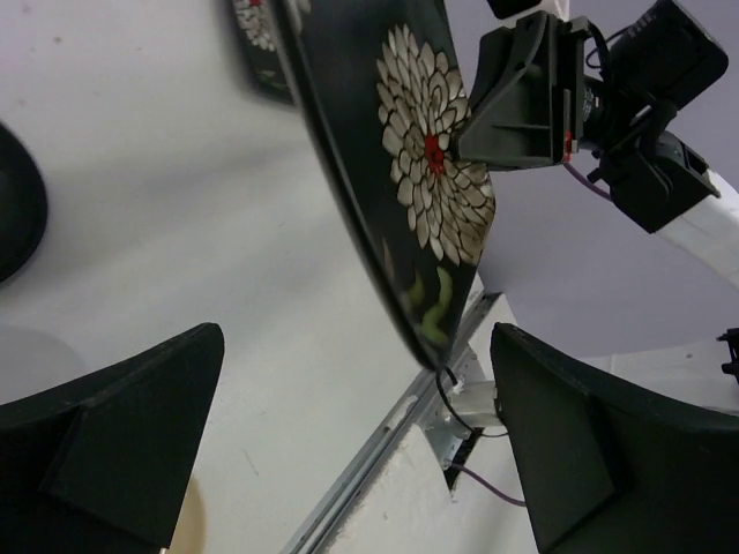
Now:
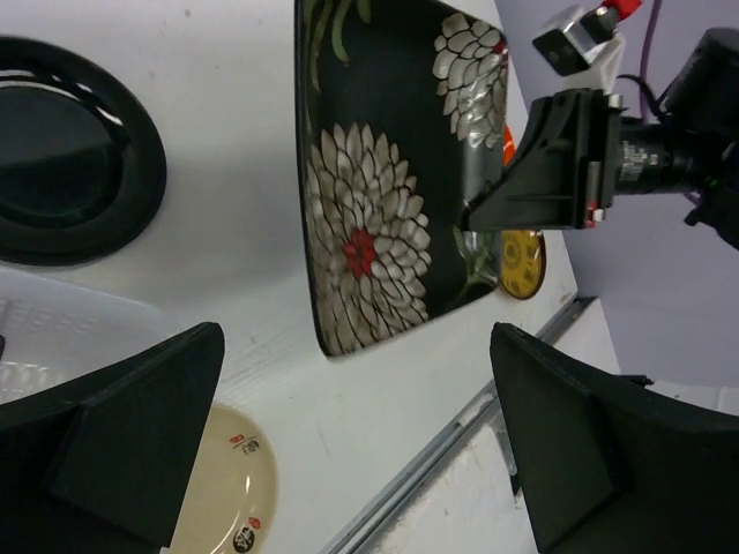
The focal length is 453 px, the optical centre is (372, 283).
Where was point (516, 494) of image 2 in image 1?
[452, 488]
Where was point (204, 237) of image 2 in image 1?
[99, 265]
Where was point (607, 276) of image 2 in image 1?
[508, 272]
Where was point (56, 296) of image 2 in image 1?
out of view
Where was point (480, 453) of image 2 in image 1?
[412, 452]
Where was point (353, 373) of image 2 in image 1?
[275, 389]
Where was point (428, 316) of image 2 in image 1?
moved
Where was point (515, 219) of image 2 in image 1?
moved
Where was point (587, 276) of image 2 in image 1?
[492, 274]
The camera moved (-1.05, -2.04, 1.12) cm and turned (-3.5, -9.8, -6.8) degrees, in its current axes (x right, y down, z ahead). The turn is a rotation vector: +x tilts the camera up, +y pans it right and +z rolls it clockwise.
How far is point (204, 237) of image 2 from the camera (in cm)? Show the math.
Match in image 1: (99, 265)
Lens distortion: small
Without the rotation = (99, 265) rotated by (3.5, 9.8, 6.8) degrees = (199, 214)
Disparity in y = 214 - 237 = -23 px
Pixels from centre = 214 - 283 = -69 px
Depth = (focal length · move down - pixels from centre · move ahead) / disparity = (453 · (-2.04) - (-69) · 1.12) / (-23) = (-924.12 - (-77.28)) / (-23) = -846.84 / (-23) = 36.8 cm
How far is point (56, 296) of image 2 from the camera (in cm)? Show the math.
Match in image 1: out of view, so can't triangulate
Estimated depth ≈ 21.5 cm
